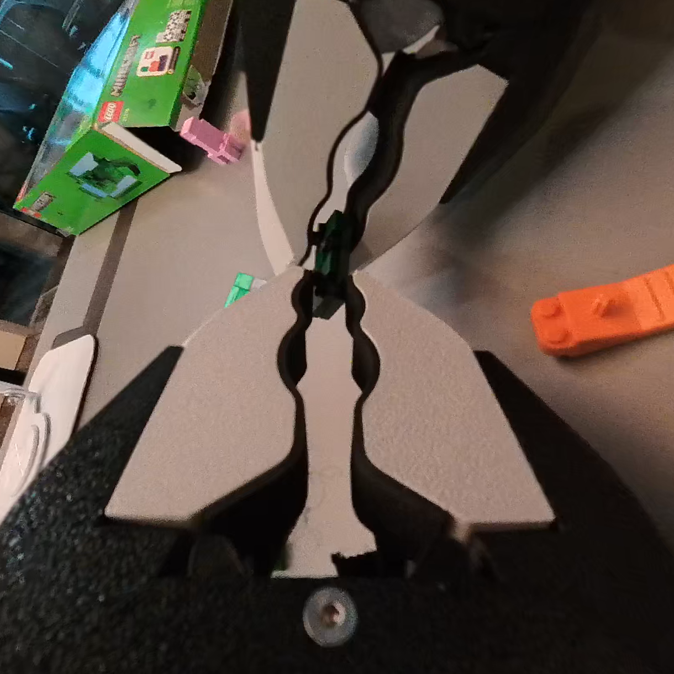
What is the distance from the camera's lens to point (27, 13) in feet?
9.205

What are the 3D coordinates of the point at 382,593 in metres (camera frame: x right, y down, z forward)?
(0.005, 0.029, 0.054)

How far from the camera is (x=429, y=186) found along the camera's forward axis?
0.142 meters

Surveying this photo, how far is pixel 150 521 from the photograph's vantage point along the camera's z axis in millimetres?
64

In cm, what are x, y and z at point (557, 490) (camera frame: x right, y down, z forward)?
(3.3, 2.3, 7.0)

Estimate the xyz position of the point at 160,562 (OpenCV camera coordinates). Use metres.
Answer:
(-0.023, 0.029, 0.060)

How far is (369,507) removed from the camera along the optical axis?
7.6cm

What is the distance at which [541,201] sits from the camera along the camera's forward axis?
0.154 meters

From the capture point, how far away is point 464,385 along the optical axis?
3.45 inches

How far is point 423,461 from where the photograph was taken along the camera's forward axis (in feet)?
0.241

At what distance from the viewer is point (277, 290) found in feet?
0.373

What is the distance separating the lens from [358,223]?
148mm
